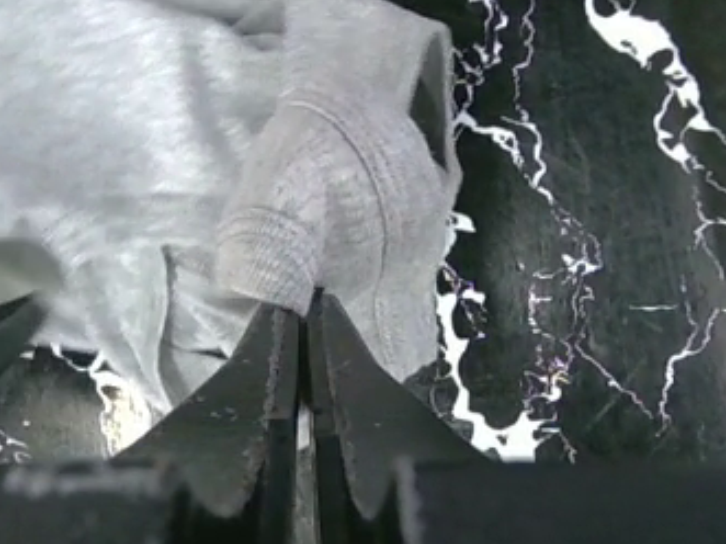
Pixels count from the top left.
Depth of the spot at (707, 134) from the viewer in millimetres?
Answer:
298 mm
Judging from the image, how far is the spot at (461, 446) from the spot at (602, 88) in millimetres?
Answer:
239 mm
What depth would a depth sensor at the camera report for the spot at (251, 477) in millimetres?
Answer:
74 mm
